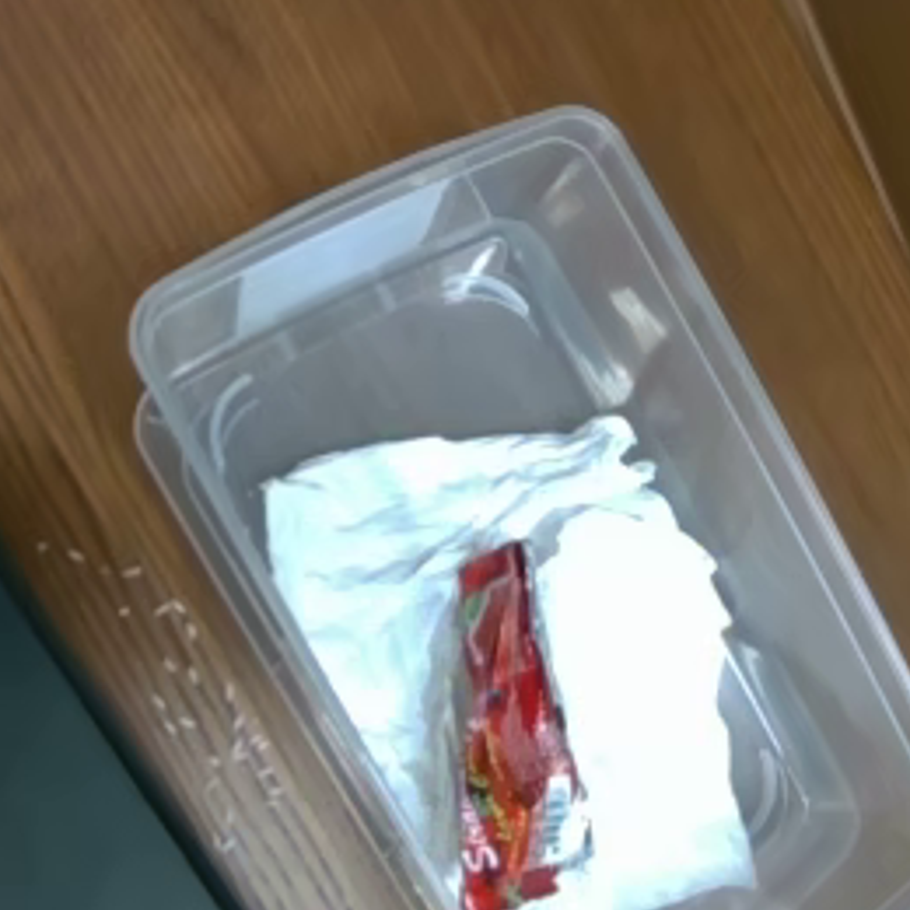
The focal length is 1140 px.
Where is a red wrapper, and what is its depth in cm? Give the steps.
Pixel: (523, 827)
Opposite edges: (512, 544), (526, 900)
Size in the image = sqrt((526 - 512)^2 + (900 - 544)^2) = 356 px
Physical size: about 13.0 cm
Distance from the camera = focal length * physical size / size in the image = 1140 * 13.0 / 356 = 41.6 cm
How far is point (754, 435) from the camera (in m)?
0.41
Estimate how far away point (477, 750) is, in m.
0.41
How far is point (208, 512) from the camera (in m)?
0.44
